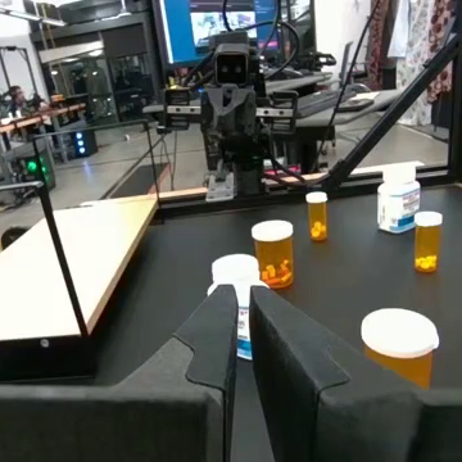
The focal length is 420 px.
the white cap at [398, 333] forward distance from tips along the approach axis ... 130mm.
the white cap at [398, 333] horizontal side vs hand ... Right.
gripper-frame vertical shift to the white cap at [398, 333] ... 92mm down.
